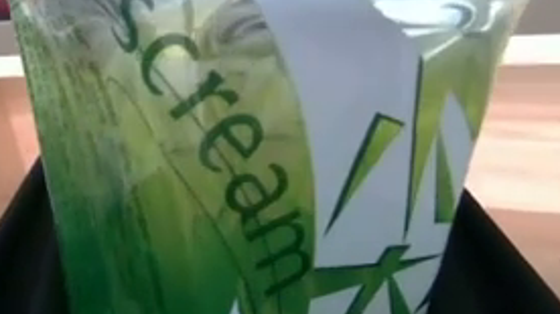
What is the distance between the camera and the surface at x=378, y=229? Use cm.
about 7.8 cm

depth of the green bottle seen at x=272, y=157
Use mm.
about 71 mm

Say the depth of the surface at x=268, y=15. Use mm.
about 66 mm

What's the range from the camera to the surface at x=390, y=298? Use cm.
about 8.4 cm

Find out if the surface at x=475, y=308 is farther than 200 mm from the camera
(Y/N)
N

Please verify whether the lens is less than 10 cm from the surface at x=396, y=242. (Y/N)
Y

